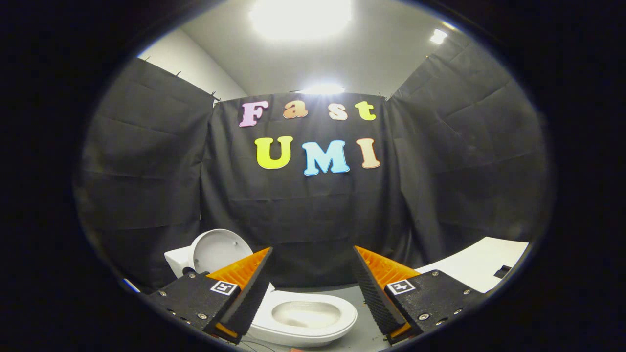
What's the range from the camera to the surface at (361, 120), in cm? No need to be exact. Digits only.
139
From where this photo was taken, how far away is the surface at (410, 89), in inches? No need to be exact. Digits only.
39
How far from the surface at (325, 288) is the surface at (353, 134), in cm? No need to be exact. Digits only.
149
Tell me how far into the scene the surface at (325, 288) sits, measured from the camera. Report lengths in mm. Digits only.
982
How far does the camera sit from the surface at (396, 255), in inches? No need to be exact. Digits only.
40
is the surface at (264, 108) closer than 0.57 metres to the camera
no
